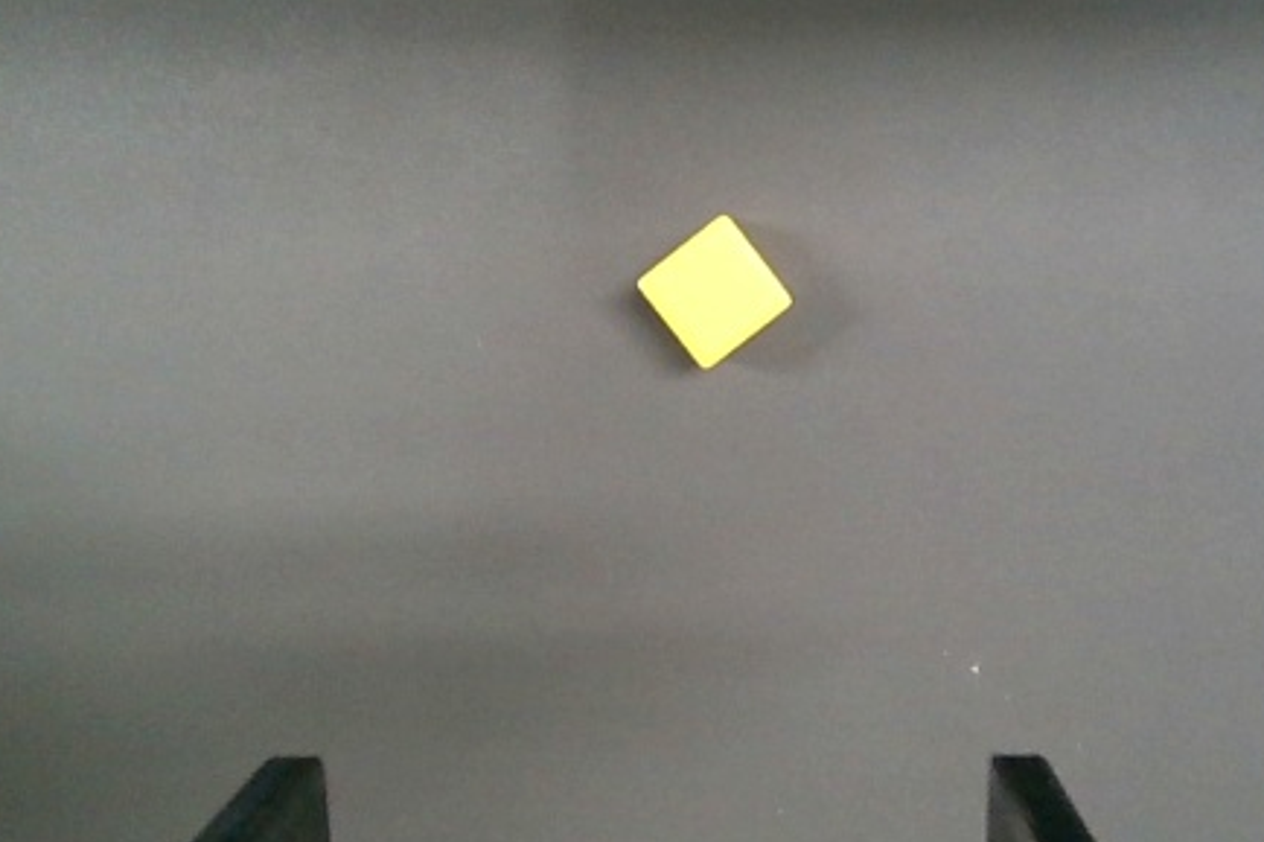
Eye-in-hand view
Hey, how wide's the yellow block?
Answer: 50 mm
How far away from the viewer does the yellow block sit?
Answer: 500 mm
